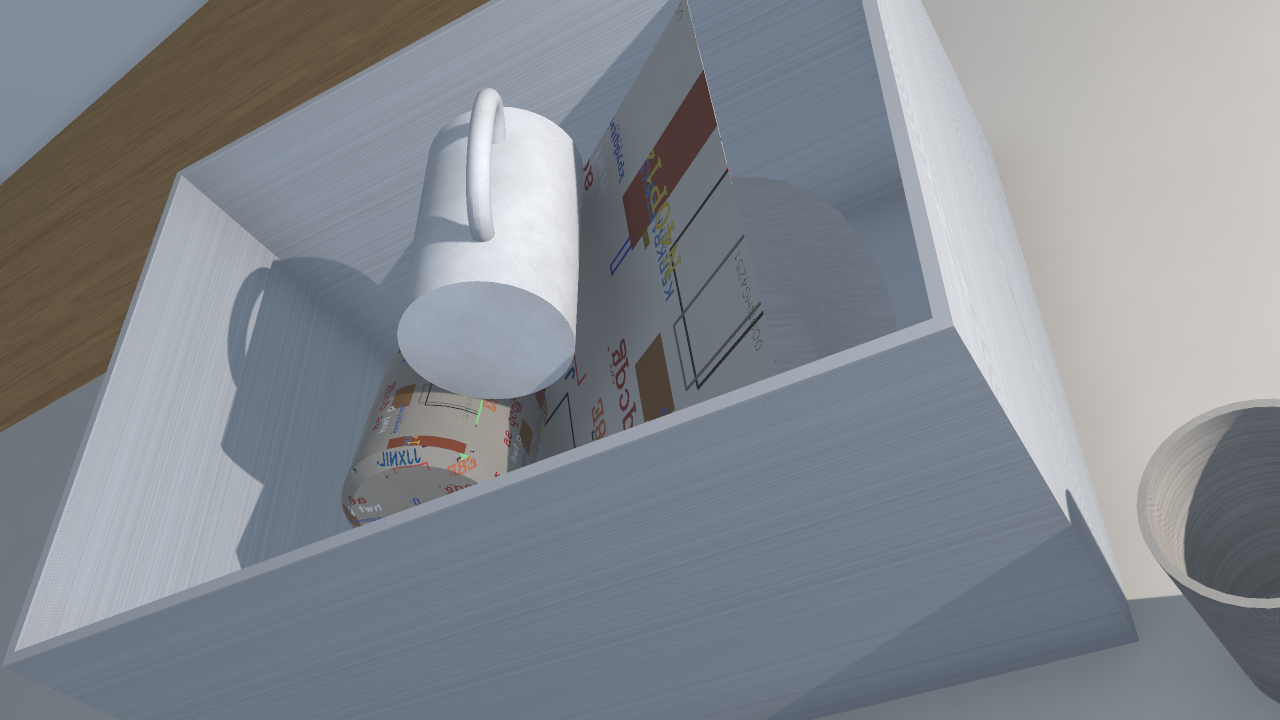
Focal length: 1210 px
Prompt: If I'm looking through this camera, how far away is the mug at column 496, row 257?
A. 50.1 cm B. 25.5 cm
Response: A

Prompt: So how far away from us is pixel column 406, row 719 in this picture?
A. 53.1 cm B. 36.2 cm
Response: A

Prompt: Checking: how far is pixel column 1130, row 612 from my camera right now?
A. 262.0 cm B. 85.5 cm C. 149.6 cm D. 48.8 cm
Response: D

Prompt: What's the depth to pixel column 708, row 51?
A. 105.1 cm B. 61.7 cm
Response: B

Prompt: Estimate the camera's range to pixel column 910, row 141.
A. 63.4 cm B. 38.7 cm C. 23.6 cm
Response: B

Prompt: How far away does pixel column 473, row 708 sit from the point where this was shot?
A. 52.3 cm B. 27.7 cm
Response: A

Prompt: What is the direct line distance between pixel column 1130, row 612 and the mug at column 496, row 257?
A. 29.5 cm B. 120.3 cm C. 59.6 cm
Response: A

